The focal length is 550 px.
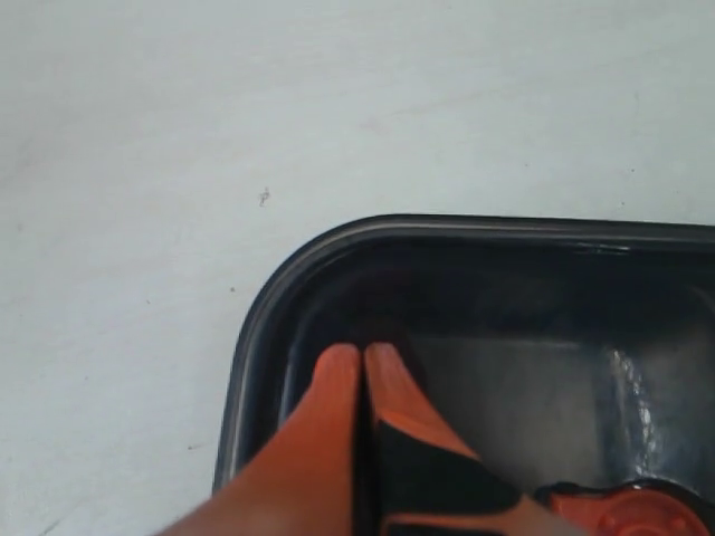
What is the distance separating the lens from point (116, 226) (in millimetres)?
201

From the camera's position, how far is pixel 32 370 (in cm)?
18.5

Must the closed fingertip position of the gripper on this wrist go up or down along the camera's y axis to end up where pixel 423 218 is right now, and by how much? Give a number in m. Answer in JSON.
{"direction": "up", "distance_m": 0.038}

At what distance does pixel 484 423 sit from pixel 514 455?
0.012 m

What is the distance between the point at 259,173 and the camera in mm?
208

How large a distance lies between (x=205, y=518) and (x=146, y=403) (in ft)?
0.439

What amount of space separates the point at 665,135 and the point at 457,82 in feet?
0.269

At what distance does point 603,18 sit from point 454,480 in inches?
8.74

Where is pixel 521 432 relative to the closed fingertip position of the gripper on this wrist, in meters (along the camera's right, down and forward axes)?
(0.047, 0.024, 0.045)

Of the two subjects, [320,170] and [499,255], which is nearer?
[499,255]

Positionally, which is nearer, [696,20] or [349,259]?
[349,259]

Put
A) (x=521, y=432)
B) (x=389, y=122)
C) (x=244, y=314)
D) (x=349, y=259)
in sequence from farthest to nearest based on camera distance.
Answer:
(x=389, y=122) → (x=244, y=314) → (x=521, y=432) → (x=349, y=259)

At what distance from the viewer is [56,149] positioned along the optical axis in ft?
0.689

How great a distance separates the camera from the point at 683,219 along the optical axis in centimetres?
20.3

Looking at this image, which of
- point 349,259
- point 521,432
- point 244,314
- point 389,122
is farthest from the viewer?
point 389,122

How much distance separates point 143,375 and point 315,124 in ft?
0.361

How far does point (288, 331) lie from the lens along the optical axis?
0.128 m

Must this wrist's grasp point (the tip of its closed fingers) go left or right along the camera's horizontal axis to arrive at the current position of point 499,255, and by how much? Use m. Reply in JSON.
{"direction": "right", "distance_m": 0.033}

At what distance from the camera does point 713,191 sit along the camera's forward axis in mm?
206

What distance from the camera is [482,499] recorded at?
2.56 inches

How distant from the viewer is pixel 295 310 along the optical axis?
5.05 inches

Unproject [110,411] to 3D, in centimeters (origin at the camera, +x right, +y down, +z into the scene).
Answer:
(-8.0, 5.5, 18.1)

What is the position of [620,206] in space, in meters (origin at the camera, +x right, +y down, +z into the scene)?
(0.098, -0.014, 0.204)

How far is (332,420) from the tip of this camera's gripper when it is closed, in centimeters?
3.5

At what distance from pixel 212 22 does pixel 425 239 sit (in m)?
0.155

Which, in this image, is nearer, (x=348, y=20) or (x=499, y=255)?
(x=499, y=255)

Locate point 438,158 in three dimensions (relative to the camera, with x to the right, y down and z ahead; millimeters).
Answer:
(32, -33, 210)
